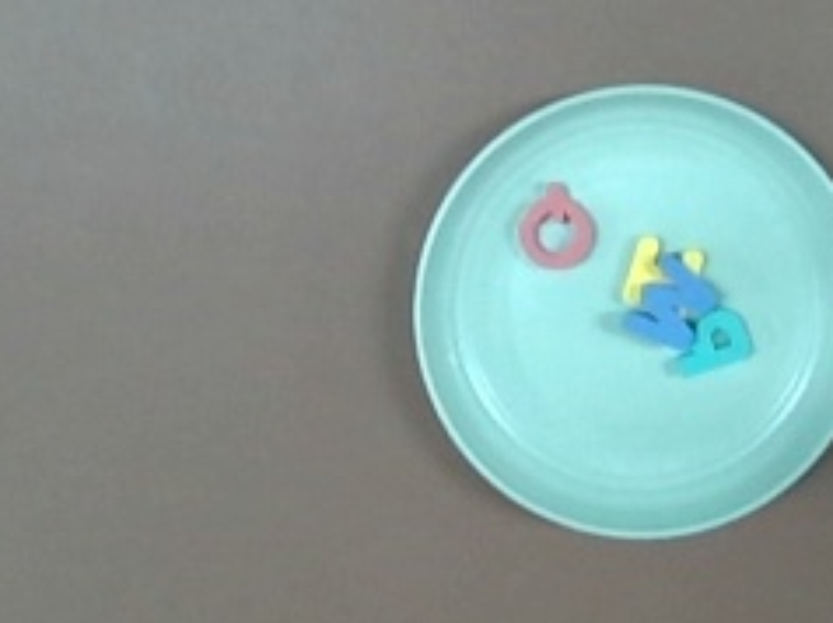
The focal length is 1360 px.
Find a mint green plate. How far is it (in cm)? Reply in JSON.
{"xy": [572, 411], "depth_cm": 61.6}
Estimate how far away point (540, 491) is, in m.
0.604
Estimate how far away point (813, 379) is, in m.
0.606
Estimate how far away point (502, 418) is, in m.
0.610
